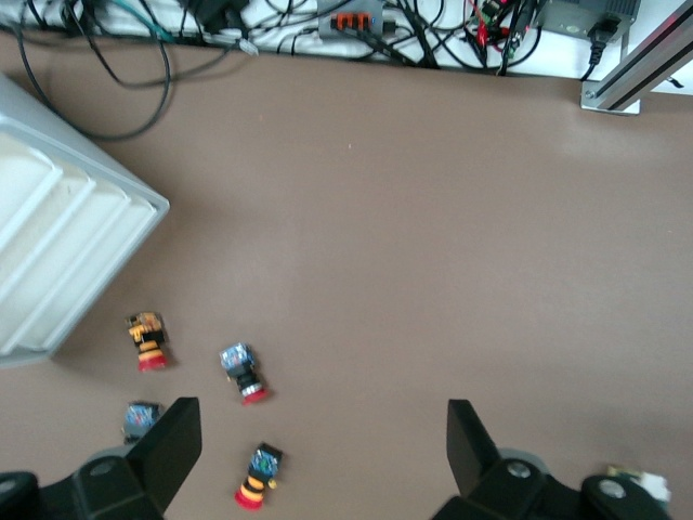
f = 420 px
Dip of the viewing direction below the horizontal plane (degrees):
83
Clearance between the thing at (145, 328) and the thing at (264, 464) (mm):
170
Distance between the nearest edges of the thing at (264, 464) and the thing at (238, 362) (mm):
56
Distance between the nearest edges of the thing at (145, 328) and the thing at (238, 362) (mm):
78
